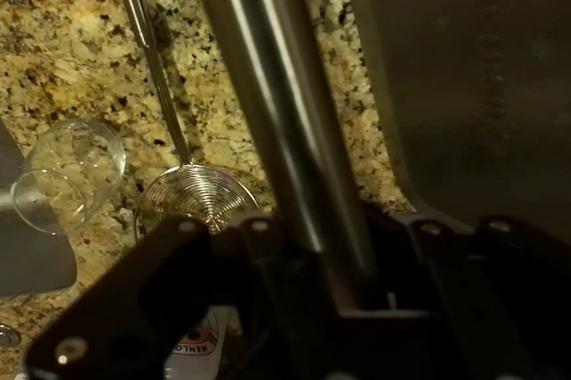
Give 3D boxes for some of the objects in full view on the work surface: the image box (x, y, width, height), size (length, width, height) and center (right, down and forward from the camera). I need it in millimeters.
clear glass: [11, 119, 115, 115], [155, 94, 56], [-231, -7, 481] mm

